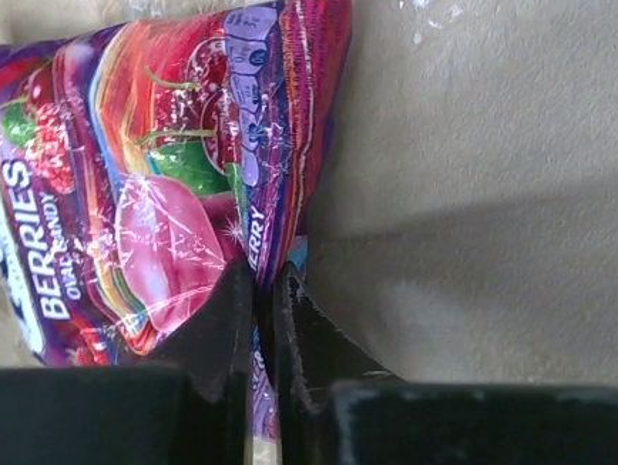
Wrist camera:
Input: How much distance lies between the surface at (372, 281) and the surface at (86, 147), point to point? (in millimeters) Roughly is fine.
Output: 86 millimeters
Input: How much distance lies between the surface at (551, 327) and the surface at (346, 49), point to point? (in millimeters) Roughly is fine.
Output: 81 millimeters
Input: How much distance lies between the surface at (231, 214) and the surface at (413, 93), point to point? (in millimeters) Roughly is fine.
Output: 52 millimeters
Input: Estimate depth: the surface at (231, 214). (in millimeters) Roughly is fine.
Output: 137 millimeters
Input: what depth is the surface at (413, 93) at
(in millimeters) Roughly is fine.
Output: 131 millimeters
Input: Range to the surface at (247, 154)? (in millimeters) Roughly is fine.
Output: 123 millimeters
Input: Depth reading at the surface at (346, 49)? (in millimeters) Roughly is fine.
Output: 126 millimeters
